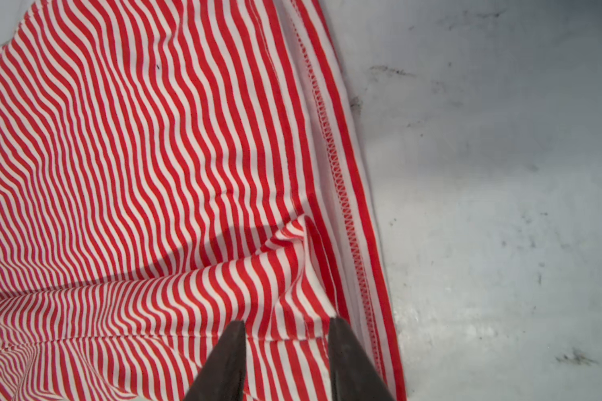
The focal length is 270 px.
quick check: the striped cloth at <142, 202> left or right of the tool tip
(a) right
(b) left
(b)
how far forward along the tool axis is the striped cloth at <142, 202> relative to the finger tips
(a) 53 millimeters
(b) 14 millimeters
(c) 106 millimeters
(d) 27 millimeters
(c)
